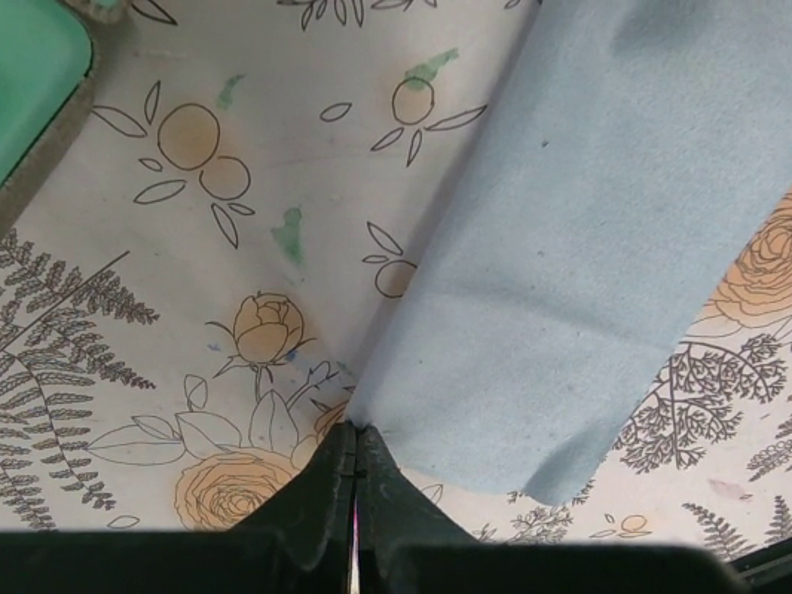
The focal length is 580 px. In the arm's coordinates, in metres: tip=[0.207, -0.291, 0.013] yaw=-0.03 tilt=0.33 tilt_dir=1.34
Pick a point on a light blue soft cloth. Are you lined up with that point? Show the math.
Light blue soft cloth: at (651, 126)
Spot straight below the gripper: (353, 432)
Offset right in the picture ≈ 0.058 m
Offset up in the picture ≈ 0.076 m
Picture right, in the arm's axes = (cos(yaw), sin(yaw)) = (cos(-0.03), sin(-0.03)) = (1.000, -0.030)
Picture up, in the arm's axes = (-sin(yaw), cos(yaw)) = (0.030, 1.000)
Move = offset right · picture right + offset up · picture up = 0.058 · (1.000, -0.030) + 0.076 · (0.030, 1.000) = (0.060, 0.074) m
Target = tip + move = (0.207, -0.291) + (0.060, 0.074) = (0.267, -0.217) m
Distance to move = √(0.060² + 0.074²) = 0.095 m
Lined up (within 0.02 m)? 0.095 ≥ 0.02, so no
